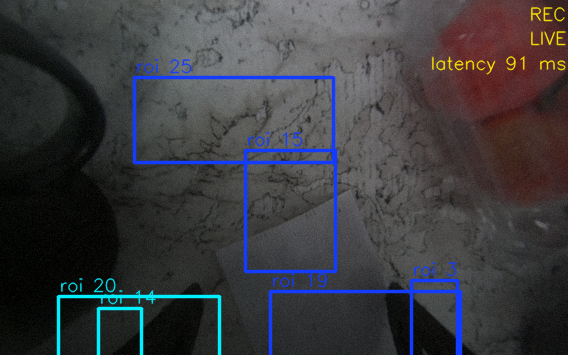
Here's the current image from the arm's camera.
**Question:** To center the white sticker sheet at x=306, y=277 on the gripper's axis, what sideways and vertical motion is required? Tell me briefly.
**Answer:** 0.8 cm right and 0.5 cm up in the gripper frame.

